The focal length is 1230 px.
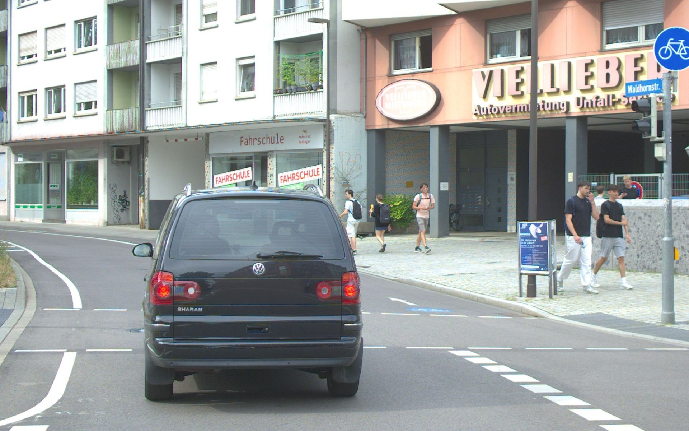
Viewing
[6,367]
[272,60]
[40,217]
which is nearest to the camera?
[6,367]

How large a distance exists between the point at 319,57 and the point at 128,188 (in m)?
13.6

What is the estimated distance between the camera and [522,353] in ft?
45.0

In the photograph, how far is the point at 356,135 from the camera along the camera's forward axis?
40892mm

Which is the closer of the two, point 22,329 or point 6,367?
point 6,367

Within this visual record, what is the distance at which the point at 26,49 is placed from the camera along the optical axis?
60825mm

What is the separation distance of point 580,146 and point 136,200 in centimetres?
2472

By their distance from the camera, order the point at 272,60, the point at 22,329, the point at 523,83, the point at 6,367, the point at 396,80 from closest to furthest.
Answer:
the point at 6,367 < the point at 22,329 < the point at 523,83 < the point at 396,80 < the point at 272,60

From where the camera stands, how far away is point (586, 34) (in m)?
34.2

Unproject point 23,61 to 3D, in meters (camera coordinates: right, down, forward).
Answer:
(-15.84, -7.38, 61.06)

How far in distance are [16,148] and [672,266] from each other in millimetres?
44904

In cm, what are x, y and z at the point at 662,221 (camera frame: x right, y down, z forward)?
(616, 19, 2362)

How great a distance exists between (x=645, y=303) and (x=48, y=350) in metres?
9.87

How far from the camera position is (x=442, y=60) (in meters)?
38.7

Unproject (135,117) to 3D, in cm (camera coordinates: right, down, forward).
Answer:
(-869, -391, 5179)

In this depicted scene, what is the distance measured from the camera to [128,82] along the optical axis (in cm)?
5333

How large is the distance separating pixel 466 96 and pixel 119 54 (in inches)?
801

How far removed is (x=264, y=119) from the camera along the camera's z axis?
145ft

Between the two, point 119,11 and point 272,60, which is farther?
point 119,11

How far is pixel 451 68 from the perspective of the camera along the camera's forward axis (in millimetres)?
38409

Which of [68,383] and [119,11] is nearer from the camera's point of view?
[68,383]

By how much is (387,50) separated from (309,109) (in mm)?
3437

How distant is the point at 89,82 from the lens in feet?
182
